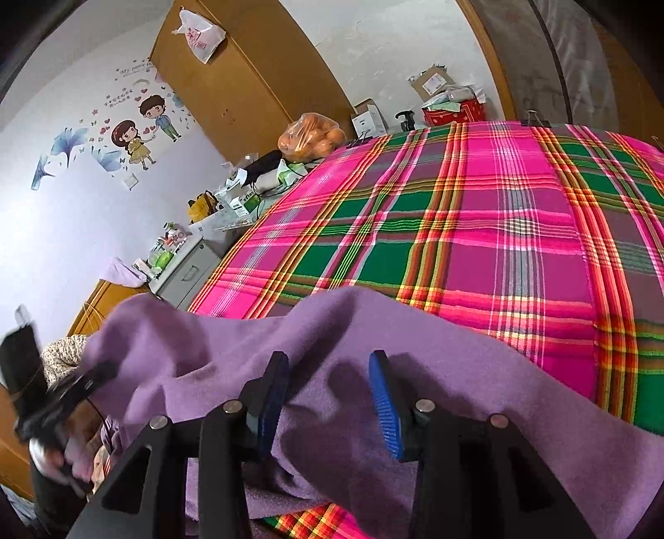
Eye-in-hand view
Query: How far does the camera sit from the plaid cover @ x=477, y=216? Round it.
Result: roughly 17 centimeters
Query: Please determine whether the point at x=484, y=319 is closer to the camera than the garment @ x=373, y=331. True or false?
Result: true
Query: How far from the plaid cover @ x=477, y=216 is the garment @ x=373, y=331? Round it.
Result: roughly 12 centimeters
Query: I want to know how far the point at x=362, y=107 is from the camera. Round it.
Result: roughly 129 centimeters
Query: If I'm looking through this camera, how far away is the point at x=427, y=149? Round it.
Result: roughly 29 centimeters
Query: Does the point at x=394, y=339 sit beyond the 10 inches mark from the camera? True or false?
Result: false
